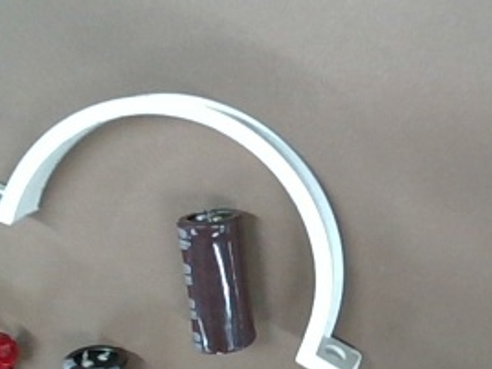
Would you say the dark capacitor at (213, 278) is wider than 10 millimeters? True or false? true
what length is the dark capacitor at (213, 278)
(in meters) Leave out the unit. 0.065
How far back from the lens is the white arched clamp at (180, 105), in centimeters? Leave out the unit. 30.9
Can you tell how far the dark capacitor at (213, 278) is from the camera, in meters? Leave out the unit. 0.317
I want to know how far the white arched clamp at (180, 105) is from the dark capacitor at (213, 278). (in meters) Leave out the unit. 0.077
